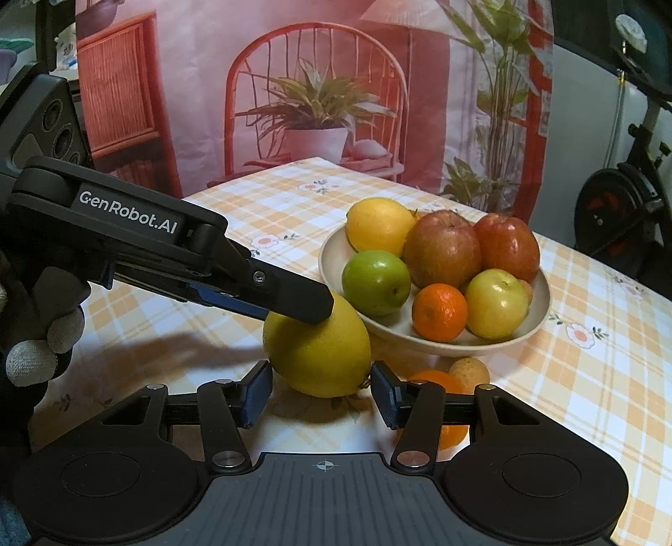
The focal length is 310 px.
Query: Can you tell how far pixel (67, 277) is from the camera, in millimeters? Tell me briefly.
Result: The z-distance from the camera to pixel (67, 277) is 104 millimeters.
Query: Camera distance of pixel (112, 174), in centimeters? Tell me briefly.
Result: The depth of pixel (112, 174) is 56 centimeters.
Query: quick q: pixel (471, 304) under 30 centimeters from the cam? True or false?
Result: True
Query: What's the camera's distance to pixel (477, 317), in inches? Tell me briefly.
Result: Pixel (477, 317) is at a depth of 7 inches.
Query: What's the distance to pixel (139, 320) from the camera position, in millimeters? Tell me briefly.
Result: Looking through the camera, pixel (139, 320) is about 233 millimeters away.
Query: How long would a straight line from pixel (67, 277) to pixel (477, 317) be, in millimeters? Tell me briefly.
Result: A straight line from pixel (67, 277) to pixel (477, 317) would be 229 millimeters long.
